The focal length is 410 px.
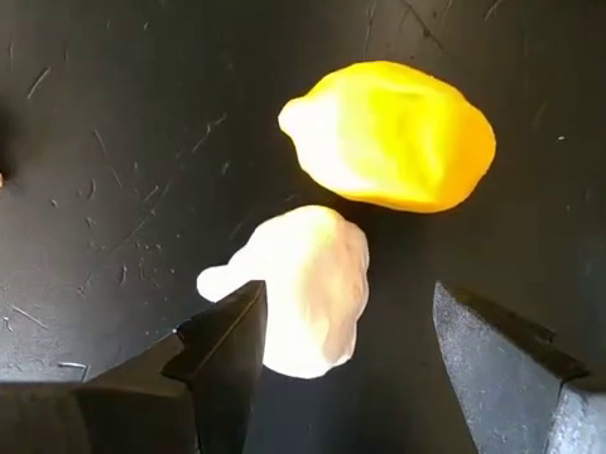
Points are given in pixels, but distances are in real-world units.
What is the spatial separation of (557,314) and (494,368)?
10.7cm

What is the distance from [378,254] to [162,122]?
100 millimetres

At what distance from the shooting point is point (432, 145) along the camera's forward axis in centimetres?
11.1

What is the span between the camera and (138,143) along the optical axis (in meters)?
0.17

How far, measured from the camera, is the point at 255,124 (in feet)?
0.52

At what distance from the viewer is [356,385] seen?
173 mm

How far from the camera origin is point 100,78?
16.4 centimetres

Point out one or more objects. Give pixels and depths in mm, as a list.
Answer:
- off-white garlic bulb (306, 289): 118 mm

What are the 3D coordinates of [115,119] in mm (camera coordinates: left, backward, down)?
(75, -166, -43)

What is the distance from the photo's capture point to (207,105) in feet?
0.53

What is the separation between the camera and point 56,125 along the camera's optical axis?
16.9cm

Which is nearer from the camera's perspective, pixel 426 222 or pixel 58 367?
pixel 426 222

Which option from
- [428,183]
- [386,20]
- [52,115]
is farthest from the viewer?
[52,115]

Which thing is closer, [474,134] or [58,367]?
[474,134]

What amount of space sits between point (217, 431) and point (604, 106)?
166 mm

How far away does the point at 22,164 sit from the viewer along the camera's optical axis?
173 millimetres

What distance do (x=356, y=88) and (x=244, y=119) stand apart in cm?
6.1

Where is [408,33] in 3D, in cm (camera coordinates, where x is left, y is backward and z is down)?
(-3.9, -14.8, -7.1)
